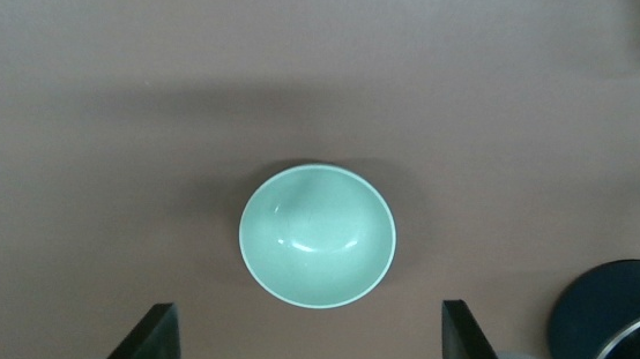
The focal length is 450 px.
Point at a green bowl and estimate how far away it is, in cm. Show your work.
Pixel: (317, 236)
Edges: (239, 236), (395, 236)
Span in the image = 395 - 239 = 156 px
Actual span ≈ 13.7 cm
Depth = focal length × actual span / span in the image = 450 × 13.7 / 156 = 39.5 cm
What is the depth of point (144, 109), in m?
0.407
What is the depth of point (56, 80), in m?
0.402
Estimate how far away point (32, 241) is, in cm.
44.3
